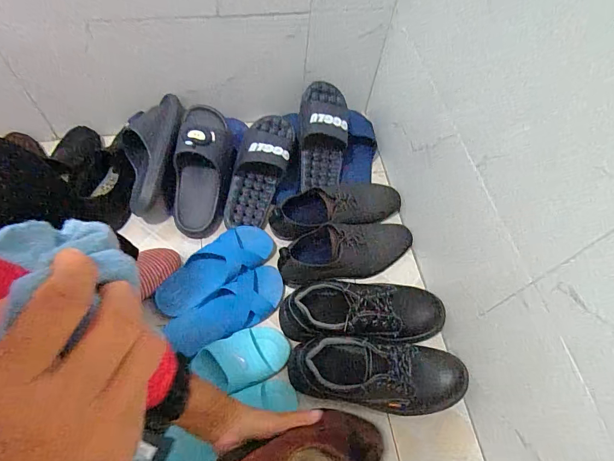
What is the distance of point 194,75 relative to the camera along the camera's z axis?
2.960ft

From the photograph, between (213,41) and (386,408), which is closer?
(386,408)

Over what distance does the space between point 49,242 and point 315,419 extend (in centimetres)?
39.1

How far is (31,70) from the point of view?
79.2 cm

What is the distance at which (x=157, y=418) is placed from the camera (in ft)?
1.247

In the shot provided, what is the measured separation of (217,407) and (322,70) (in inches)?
29.65

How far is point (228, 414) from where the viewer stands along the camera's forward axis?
421 millimetres

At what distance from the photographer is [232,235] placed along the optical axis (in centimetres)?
76.2

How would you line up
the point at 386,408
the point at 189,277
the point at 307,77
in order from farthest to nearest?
the point at 307,77
the point at 189,277
the point at 386,408

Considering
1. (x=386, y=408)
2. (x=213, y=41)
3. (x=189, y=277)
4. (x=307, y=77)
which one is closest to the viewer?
(x=386, y=408)

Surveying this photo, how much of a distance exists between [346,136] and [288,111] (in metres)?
0.250

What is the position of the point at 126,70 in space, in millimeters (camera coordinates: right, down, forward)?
(-435, -384, 888)

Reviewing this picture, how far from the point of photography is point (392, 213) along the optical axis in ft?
2.703

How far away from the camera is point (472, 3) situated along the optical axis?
28.70 inches

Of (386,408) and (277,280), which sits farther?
(277,280)

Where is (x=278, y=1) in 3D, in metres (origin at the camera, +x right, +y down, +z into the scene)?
(-0.055, -0.428, 0.705)

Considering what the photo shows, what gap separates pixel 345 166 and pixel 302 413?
53.3 cm

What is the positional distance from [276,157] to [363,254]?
0.266 meters

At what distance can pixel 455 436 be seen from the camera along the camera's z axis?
2.102ft

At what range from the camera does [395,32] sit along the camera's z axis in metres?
0.797

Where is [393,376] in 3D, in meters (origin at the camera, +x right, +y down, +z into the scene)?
(0.129, 0.218, 0.573)

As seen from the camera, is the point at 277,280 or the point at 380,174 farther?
the point at 380,174

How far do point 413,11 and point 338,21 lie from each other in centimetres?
14.4
